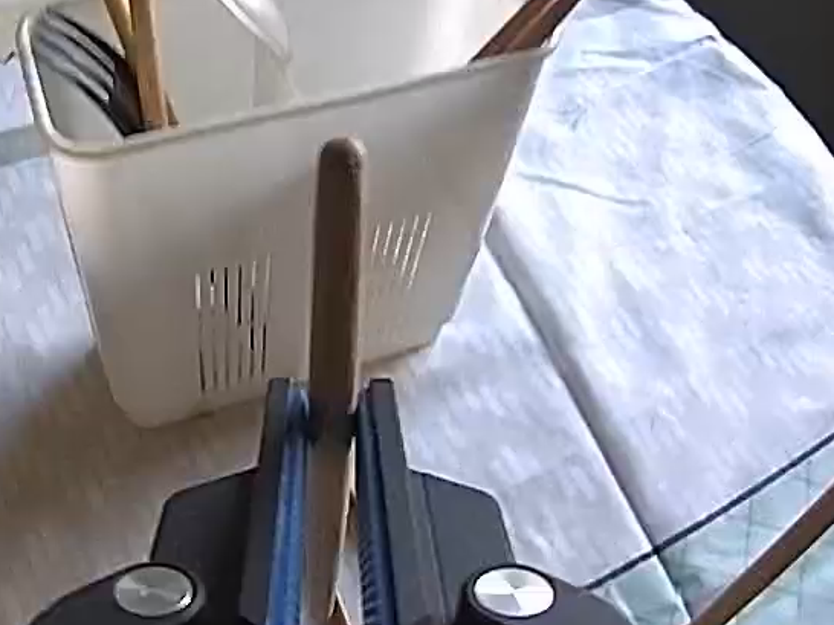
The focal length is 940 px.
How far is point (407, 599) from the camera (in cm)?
8.1
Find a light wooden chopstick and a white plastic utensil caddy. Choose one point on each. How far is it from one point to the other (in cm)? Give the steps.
Light wooden chopstick: at (532, 23), depth: about 26.3 cm
White plastic utensil caddy: at (193, 245), depth: about 26.3 cm
Offset across the image: about 11.5 cm
Depth offset = 26.3 - 26.3 = 0.0 cm
Straight-line distance = sqrt(offset across the image^2 + depth offset^2) = sqrt(11.5^2 + 0.0^2) = 11.5 cm
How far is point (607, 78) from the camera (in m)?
0.501
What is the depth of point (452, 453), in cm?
35.0
